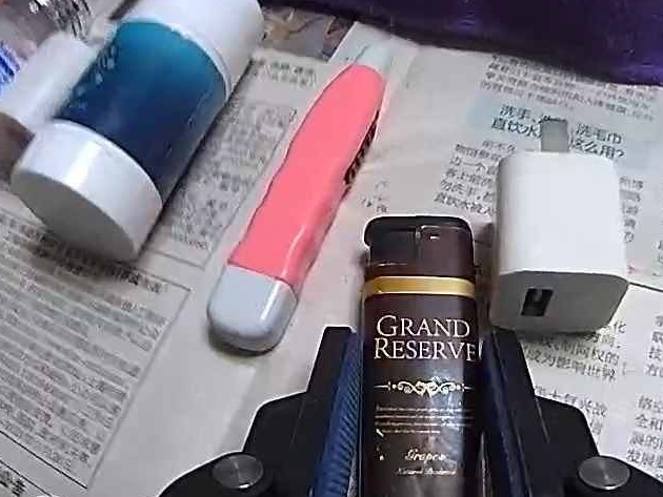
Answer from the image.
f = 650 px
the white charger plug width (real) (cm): 2.5
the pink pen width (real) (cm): 1.7
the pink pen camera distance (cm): 13.0
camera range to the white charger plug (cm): 11.5
